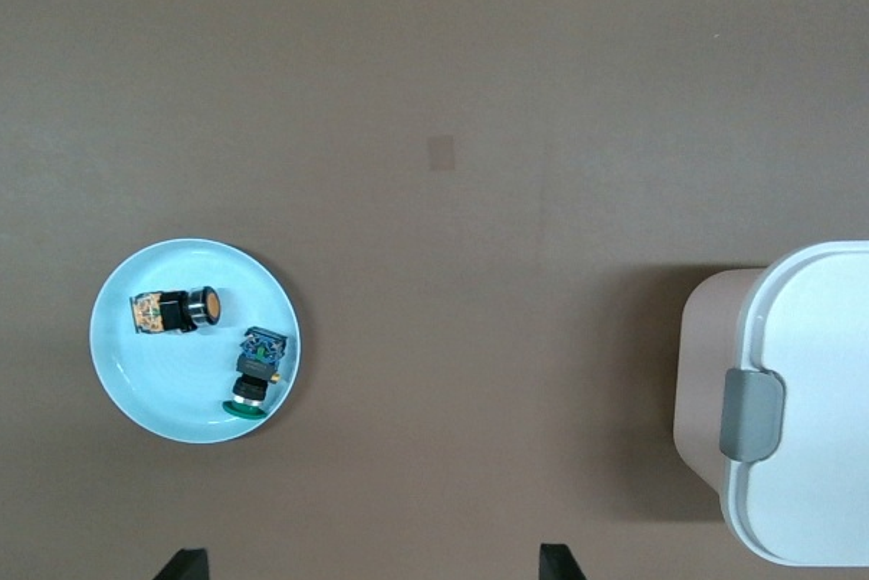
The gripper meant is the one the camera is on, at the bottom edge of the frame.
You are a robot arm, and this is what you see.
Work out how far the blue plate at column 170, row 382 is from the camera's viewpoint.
approx. 0.516 m
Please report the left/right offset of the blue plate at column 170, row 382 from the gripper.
0.216 m left
